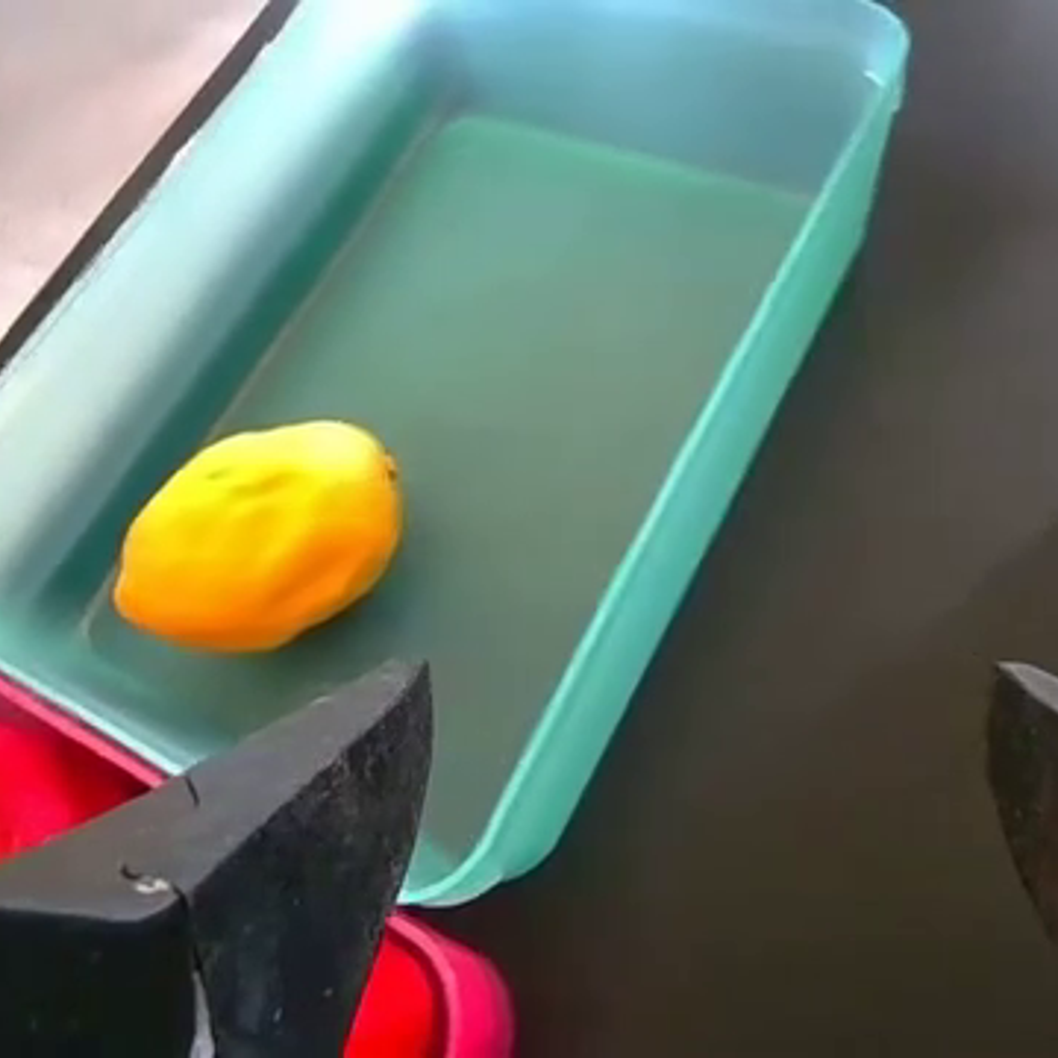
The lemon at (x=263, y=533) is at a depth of 232 mm.
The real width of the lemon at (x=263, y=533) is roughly 70 mm.
